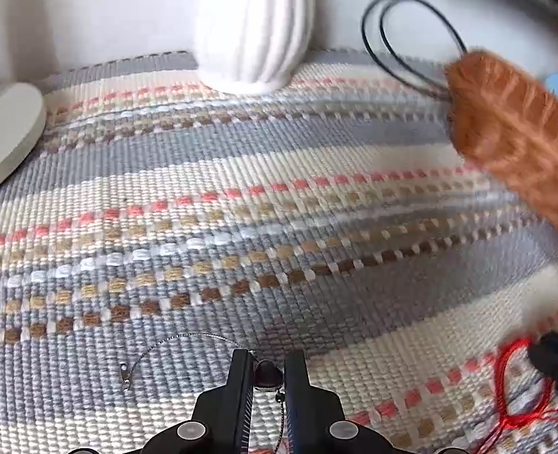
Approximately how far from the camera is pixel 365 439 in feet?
0.229

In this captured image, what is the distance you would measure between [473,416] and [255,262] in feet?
0.397

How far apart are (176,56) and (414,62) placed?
0.909 feet

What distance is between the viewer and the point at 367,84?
313 millimetres

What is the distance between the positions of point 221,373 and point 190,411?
0.061 feet

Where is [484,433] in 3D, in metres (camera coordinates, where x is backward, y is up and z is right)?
(-0.119, -0.086, 0.091)

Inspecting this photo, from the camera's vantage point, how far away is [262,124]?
0.777 feet

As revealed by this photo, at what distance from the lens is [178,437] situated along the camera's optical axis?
0.222 ft

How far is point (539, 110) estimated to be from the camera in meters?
0.297

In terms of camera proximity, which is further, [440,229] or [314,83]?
[314,83]

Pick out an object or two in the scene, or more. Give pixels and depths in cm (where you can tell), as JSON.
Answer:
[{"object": "dark pendant", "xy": [267, 373], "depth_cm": 11.9}, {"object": "striped woven mat", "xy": [162, 229], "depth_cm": 16.6}, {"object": "thin silver necklace", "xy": [187, 335]}]

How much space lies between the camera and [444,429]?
4.71 inches

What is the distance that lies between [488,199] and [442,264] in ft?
0.293

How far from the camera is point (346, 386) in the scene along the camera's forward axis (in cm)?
12.9

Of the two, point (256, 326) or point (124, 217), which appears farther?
point (124, 217)

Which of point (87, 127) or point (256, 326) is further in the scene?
point (87, 127)

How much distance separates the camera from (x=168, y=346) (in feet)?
0.421

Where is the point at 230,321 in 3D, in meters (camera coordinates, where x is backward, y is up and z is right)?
(-0.140, -0.038, -0.020)
